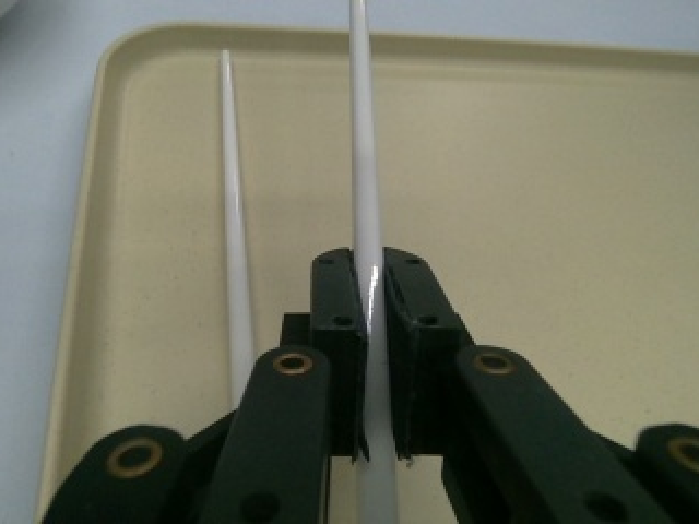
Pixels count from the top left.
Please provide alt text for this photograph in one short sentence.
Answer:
A black gripper grasps a tapered white stick above a beige tray, with a similar stick lying to the left.
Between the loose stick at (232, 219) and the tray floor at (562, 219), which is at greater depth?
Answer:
The tray floor.
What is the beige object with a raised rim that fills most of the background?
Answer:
A beige tray
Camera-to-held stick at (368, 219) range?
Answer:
0.100m.
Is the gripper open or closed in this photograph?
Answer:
The gripper is closed around a slender white stick.
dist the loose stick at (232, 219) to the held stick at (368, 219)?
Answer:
0.063m.
